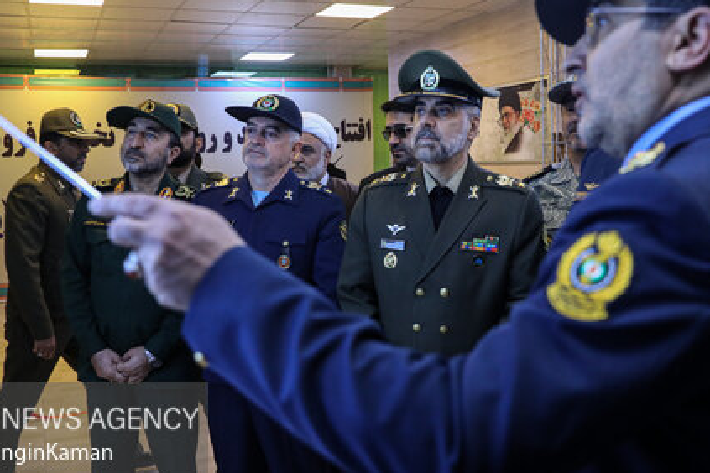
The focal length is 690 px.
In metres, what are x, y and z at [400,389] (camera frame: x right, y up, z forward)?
(0.04, -0.12, 0.54)

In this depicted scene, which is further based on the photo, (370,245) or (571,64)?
(370,245)

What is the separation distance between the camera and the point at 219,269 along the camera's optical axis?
0.59m

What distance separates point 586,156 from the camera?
2853 millimetres

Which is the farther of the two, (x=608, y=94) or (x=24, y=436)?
(x=24, y=436)

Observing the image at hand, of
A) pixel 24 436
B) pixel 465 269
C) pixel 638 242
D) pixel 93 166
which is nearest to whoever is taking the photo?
pixel 638 242

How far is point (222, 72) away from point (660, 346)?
11.4m

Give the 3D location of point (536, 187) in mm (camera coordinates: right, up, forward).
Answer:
(864, 237, 3263)

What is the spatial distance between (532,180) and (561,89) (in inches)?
18.2

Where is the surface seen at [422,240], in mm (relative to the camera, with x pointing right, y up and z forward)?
(211, -13, 2153)

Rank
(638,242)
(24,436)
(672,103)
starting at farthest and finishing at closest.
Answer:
(24,436), (672,103), (638,242)

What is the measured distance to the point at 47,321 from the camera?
301cm

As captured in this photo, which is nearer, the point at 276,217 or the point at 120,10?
the point at 276,217

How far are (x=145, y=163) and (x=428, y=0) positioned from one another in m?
4.70

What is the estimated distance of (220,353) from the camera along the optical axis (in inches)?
23.2

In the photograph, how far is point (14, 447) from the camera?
3125mm

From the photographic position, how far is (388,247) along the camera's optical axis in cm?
219

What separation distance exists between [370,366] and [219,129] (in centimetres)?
1009

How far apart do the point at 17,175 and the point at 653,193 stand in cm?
984

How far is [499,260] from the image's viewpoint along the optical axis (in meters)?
2.07

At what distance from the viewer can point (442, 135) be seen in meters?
2.27

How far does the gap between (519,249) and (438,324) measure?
0.34 meters

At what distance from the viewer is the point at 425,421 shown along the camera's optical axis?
53 centimetres
